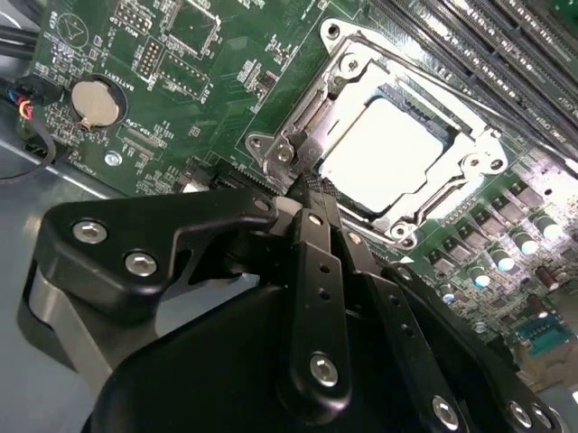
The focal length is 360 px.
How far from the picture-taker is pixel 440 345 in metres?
0.10

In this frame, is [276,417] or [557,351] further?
[557,351]

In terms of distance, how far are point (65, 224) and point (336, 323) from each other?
58 millimetres

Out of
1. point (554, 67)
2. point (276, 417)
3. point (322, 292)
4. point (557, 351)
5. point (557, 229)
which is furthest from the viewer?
point (557, 351)

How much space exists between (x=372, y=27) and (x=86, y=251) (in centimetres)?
12.4

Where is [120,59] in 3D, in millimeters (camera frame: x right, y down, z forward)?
(-68, -64, 146)

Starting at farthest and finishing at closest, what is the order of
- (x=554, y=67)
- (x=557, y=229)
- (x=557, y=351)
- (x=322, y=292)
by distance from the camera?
1. (x=557, y=351)
2. (x=557, y=229)
3. (x=554, y=67)
4. (x=322, y=292)

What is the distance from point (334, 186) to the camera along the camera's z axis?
16.4cm

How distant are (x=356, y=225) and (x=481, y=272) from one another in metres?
0.07

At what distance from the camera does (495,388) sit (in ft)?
0.27

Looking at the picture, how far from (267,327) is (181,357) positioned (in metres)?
0.02

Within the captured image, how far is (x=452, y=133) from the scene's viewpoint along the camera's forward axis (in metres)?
0.15

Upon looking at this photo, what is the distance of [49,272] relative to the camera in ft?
0.22

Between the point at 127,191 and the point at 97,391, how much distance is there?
13.3 cm

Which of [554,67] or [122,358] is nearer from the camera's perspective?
[122,358]

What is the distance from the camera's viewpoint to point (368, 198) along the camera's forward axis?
0.17m

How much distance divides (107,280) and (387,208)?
0.13 metres

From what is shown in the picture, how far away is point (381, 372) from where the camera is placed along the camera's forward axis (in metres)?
0.08

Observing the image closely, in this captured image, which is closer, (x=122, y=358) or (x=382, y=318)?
(x=122, y=358)

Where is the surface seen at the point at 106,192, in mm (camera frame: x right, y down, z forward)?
(-90, -11, 178)

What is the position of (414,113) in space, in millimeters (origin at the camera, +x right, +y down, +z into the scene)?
(53, -42, 148)

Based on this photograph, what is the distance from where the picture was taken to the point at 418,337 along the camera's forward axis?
0.08 m

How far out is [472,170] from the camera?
0.518ft
